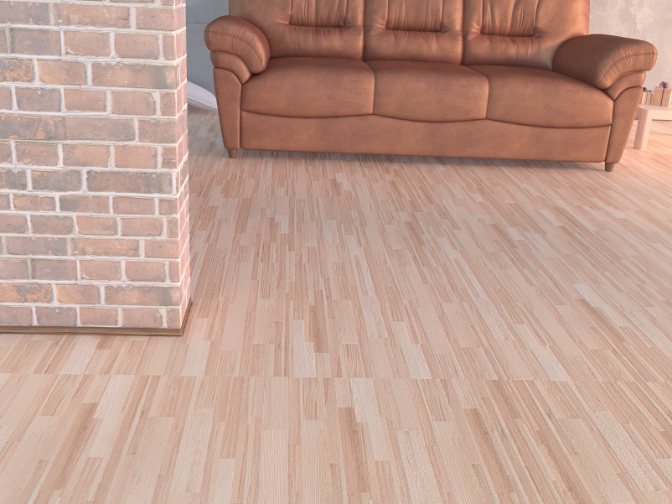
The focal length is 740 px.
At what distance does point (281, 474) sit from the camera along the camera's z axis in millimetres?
1356

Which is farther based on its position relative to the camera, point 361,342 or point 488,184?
point 488,184

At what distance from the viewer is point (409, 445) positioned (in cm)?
146

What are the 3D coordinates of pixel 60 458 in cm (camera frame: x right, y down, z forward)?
(-50, 38, 137)

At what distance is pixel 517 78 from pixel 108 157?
2.49 meters

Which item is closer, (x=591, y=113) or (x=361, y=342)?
(x=361, y=342)

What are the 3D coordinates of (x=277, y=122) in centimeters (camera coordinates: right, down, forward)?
(-28, -63, 359)

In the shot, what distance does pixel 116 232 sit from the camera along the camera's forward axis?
175 centimetres

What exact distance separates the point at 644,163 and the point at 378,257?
226cm

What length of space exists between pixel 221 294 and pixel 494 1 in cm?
282

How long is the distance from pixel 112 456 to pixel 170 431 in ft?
0.41

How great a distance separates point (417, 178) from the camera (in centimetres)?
348

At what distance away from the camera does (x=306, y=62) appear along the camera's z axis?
3742 mm

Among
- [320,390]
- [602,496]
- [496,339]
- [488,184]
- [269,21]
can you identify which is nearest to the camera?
[602,496]

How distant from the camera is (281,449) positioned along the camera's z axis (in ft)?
4.68

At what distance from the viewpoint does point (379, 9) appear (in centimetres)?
410

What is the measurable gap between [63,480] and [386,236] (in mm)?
1560

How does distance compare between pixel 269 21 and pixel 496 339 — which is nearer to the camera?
pixel 496 339

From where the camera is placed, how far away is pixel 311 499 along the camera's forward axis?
1294mm

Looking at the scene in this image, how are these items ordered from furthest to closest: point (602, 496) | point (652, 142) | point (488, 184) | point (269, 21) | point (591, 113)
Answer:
point (652, 142)
point (269, 21)
point (591, 113)
point (488, 184)
point (602, 496)

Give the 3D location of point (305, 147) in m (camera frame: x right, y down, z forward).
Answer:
(-0.15, -0.51, 3.64)

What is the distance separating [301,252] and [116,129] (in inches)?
36.1

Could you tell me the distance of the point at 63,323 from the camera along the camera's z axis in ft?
5.97
